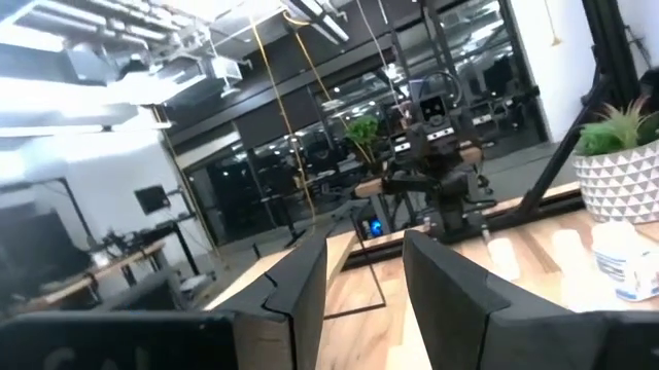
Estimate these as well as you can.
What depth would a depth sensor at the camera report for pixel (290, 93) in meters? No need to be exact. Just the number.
4.4
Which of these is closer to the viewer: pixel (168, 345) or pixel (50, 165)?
pixel (168, 345)
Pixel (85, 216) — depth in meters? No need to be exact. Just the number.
3.9
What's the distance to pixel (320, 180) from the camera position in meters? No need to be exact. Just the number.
4.5
